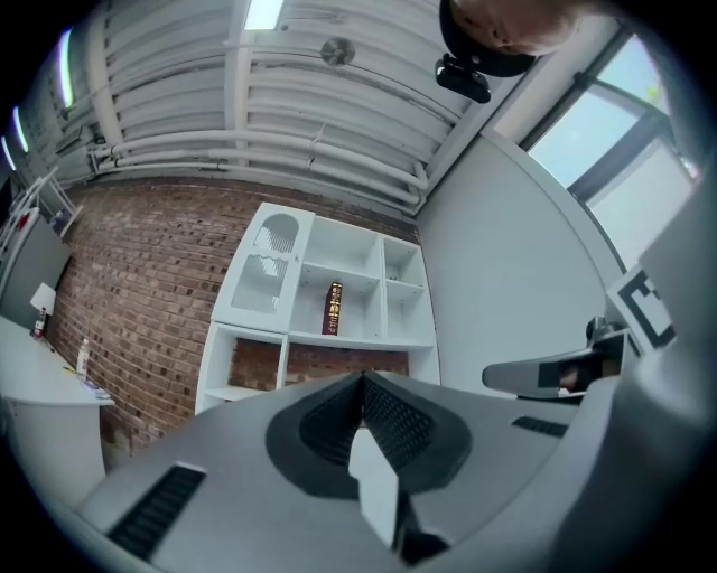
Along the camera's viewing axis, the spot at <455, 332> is 42 inches out.
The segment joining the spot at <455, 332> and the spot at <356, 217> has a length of 48 inches.
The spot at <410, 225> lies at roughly 66 inches from the camera.
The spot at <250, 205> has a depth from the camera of 45 inches.
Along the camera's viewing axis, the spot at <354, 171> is 50 inches out.
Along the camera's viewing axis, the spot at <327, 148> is 40 inches out.
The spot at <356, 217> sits 57 inches from the camera.
